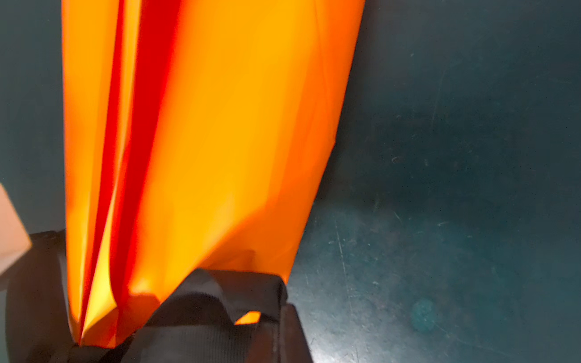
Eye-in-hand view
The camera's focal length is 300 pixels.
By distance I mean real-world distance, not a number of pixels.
Measured point to point, the spot at pixel (333, 206) and the spot at pixel (104, 288) are 4.7 inches apart.
The distance separating the spot at pixel (389, 338) and the spot at pixel (384, 110) is roughly 4.3 inches.
The distance separating the spot at pixel (321, 323) and the spot at pixel (192, 153) is roughly 4.4 inches.
